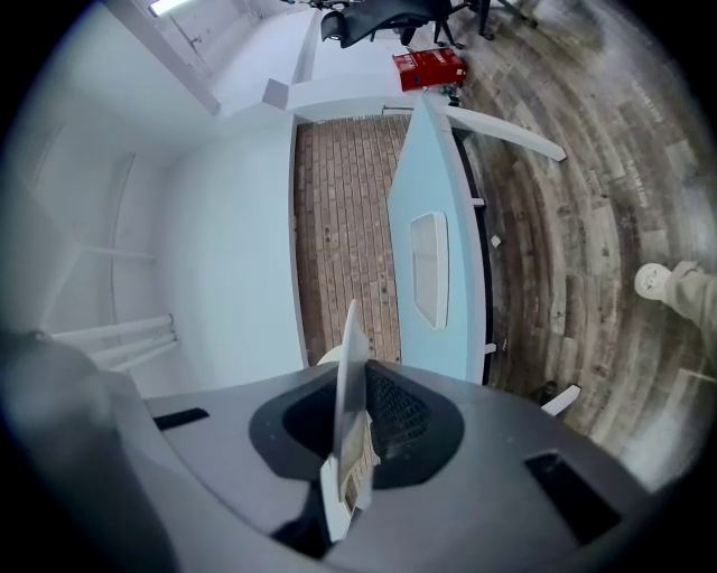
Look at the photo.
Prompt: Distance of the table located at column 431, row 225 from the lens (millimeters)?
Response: 426 mm.

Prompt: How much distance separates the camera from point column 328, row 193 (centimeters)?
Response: 119.9 cm.

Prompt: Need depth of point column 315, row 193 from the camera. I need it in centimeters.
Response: 120.2 cm.

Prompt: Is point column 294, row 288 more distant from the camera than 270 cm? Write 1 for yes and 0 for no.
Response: 0

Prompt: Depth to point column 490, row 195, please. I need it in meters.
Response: 1.033 m.

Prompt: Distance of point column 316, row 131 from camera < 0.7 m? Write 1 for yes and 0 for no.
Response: 0

